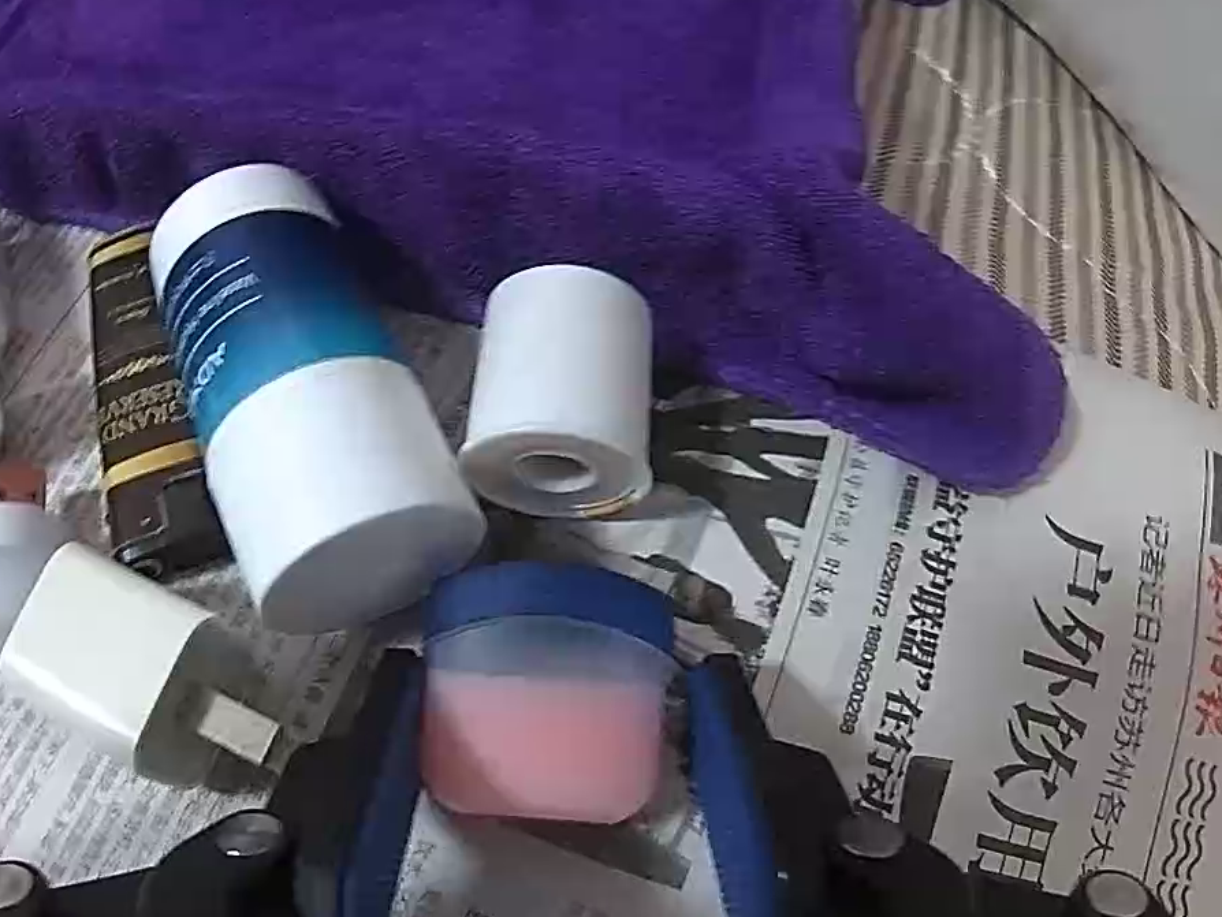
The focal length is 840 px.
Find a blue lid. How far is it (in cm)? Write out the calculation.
Location: (500, 591)
Edges: (430, 595), (670, 612)
Size in the image = √((670 − 430)² + (612 − 595)²) = 241 px
Actual size ≈ 3.3 cm
Distance = focal length × actual size / size in the image = 840 × 3.3 / 241 = 11.5 cm
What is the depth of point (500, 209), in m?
0.135
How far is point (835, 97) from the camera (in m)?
0.140
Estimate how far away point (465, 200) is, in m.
0.135
